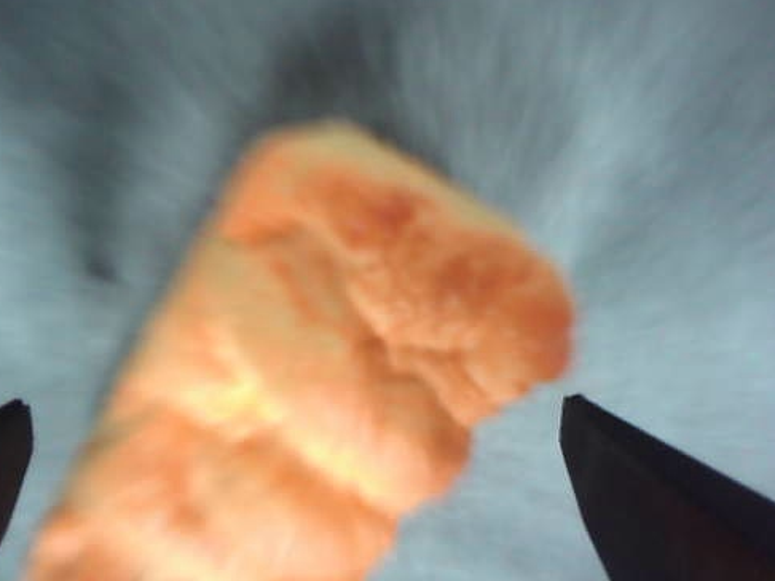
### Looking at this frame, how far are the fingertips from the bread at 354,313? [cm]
2.5

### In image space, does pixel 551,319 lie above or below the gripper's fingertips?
above

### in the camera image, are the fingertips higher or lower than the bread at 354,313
lower

